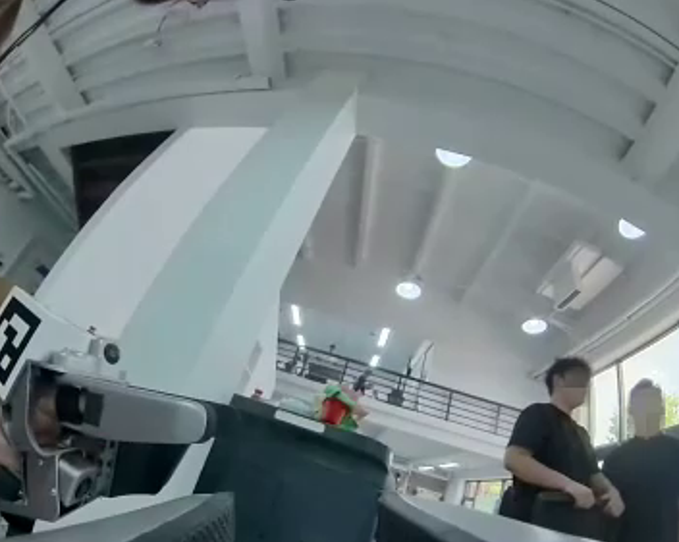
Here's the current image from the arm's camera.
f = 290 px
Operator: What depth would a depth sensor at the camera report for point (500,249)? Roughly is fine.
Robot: 5.7 m
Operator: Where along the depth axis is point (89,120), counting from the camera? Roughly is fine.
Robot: 1.6 m
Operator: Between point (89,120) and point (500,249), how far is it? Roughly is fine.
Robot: 6.4 m
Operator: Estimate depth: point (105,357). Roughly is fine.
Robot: 0.2 m
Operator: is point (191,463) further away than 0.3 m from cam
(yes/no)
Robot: yes
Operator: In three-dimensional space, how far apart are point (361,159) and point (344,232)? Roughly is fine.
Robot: 1.9 m
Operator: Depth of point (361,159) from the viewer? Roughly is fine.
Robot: 5.6 m
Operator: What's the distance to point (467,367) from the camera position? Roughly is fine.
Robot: 6.8 m
